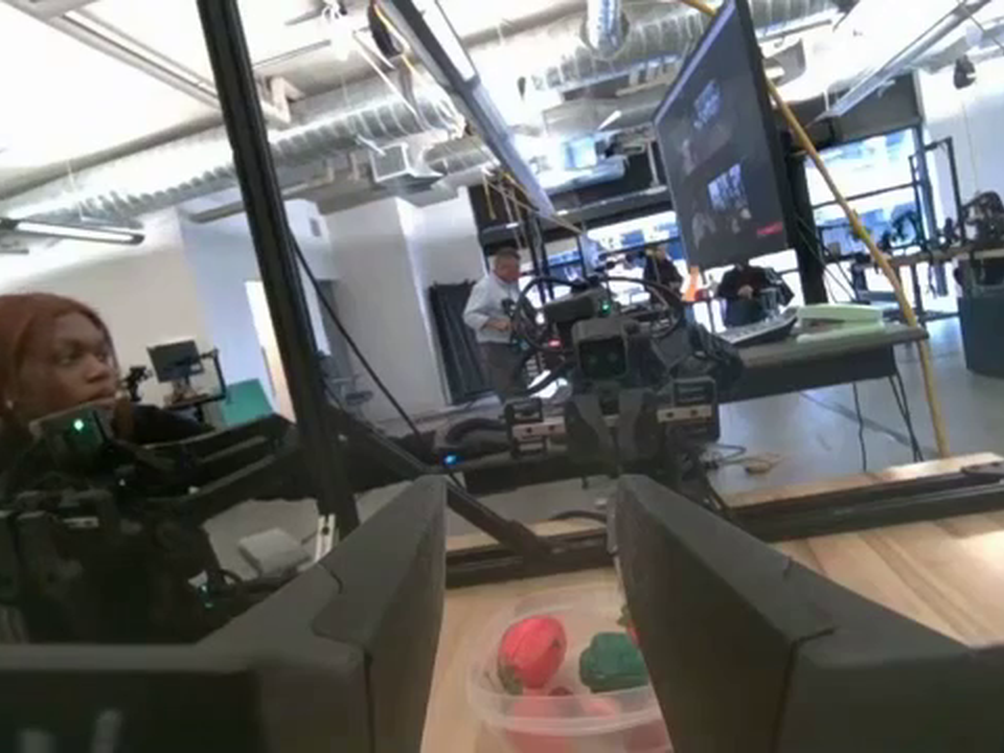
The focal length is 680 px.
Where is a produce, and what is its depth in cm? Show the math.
Location: (534, 645)
Endpoints: (498, 655), (563, 655)
Size in pixels = 563 - 498 = 65 px
True size ≈ 4.7 cm
Distance from the camera = focal length · true size / size in pixels = 680 · 4.7 / 65 = 49.2 cm
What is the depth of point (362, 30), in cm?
337.8
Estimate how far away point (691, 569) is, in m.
0.078
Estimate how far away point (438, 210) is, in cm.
504.6
